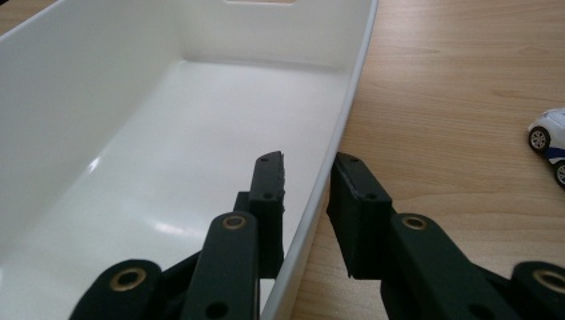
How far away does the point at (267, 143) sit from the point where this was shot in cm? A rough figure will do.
22 centimetres.
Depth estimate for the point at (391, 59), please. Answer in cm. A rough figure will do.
26 centimetres.
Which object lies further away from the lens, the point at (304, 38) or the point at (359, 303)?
The point at (304, 38).
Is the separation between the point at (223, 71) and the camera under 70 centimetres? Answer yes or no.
Yes.
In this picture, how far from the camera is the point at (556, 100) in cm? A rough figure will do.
21 centimetres.
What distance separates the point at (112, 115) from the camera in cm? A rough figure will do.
23 centimetres.
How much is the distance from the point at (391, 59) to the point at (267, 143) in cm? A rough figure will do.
14 centimetres.
